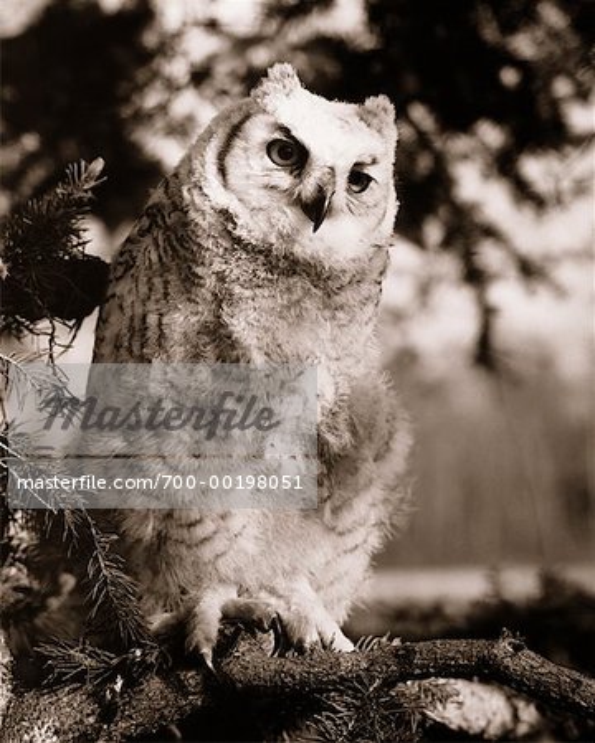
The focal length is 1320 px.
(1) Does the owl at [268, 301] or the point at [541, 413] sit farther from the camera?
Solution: the point at [541, 413]
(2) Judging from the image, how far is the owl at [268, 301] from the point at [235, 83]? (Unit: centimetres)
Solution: about 23.4 cm
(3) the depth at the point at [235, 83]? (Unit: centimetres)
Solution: about 106.9 cm
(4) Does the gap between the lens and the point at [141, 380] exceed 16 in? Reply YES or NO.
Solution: YES
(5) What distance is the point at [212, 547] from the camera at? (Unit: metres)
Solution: about 0.914 m
